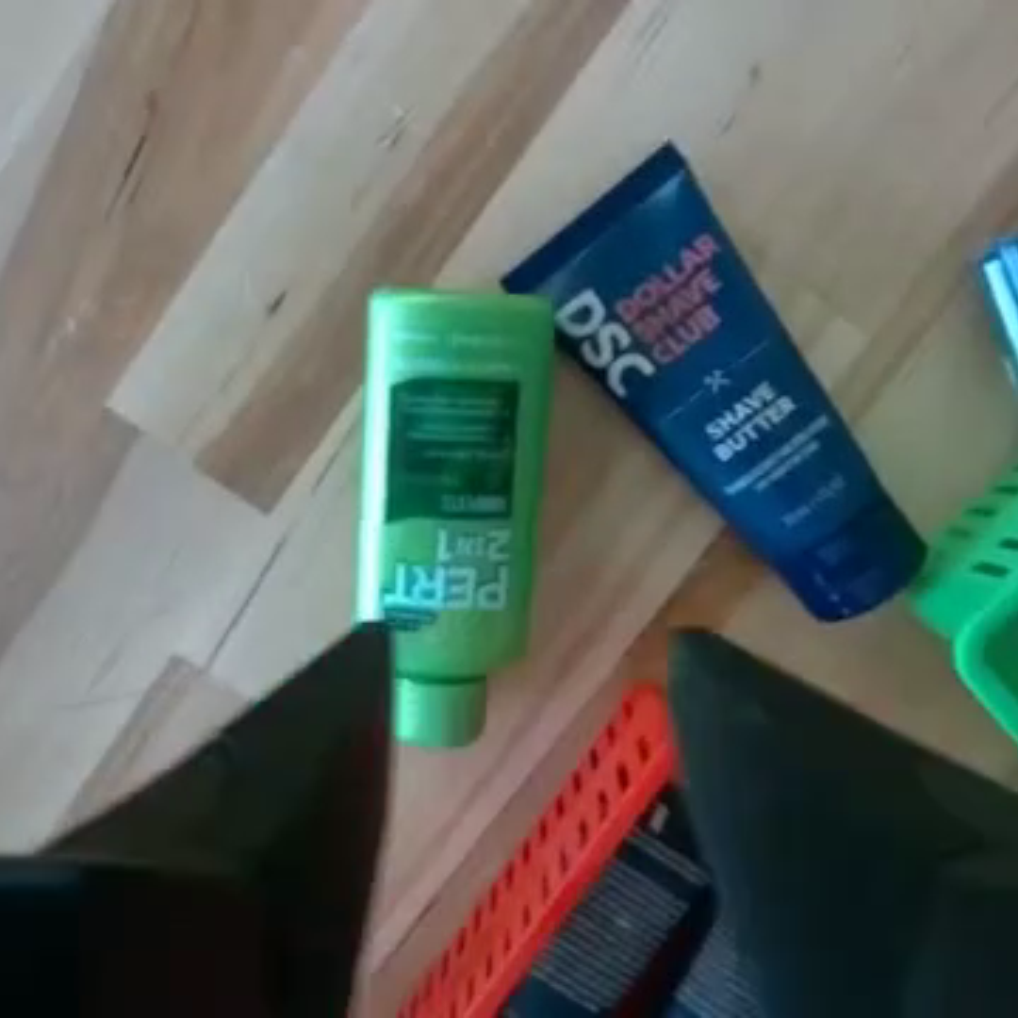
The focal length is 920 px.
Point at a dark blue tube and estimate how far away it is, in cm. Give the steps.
Pixel: (725, 383)
Edges: (586, 211), (901, 589)
Size in pixels = √((901 - 586)² + (589 - 211)²) = 492 px
True size ≈ 10.3 cm
Depth = focal length × true size / size in pixels = 920 × 10.3 / 492 = 19.3 cm
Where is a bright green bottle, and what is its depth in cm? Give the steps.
Pixel: (448, 524)
Edges: (437, 748), (462, 293)
Size in pixels = √((462 - 437)² + (748 - 293)²) = 456 px
True size ≈ 9.5 cm
Depth = focal length × true size / size in pixels = 920 × 9.5 / 456 = 19.2 cm
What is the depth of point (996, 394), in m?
0.21
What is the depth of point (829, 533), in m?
0.19
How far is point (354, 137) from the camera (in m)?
0.19
